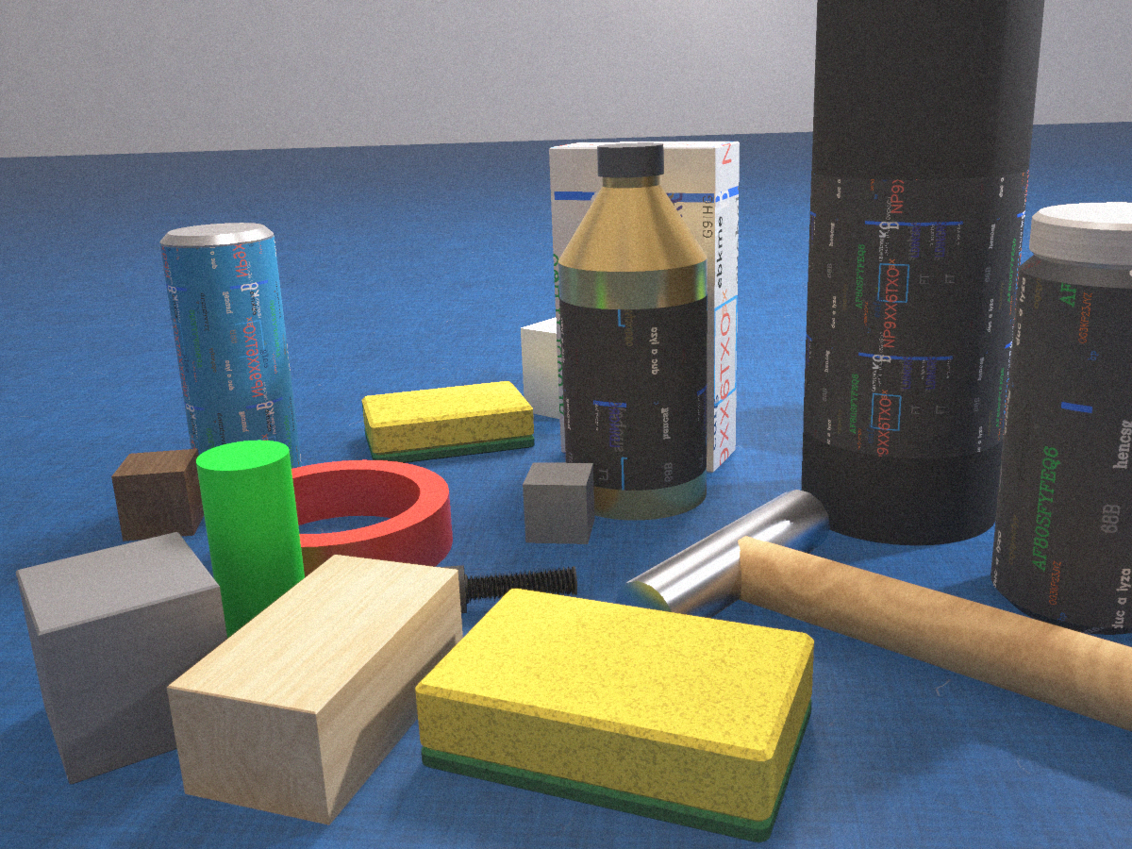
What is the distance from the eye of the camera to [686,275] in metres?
0.476

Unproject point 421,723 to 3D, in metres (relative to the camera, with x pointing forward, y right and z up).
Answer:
(0.323, -0.043, -0.089)

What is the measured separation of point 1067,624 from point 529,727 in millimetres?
207

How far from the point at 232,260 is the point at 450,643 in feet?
0.760

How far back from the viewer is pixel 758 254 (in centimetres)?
120.4

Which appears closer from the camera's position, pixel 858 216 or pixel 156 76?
pixel 858 216

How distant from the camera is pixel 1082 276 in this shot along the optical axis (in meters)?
0.355

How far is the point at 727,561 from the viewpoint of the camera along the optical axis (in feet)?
1.331

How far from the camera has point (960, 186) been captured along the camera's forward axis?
16.48 inches

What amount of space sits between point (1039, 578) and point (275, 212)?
1579 mm

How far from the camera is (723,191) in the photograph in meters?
0.524

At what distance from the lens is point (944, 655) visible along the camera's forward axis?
0.358 metres

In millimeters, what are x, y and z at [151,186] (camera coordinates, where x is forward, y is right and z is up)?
(2345, -902, 518)

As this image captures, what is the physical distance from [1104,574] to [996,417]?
3.98 inches

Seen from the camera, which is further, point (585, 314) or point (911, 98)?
point (585, 314)

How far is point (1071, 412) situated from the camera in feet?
1.201

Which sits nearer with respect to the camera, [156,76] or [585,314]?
[585,314]
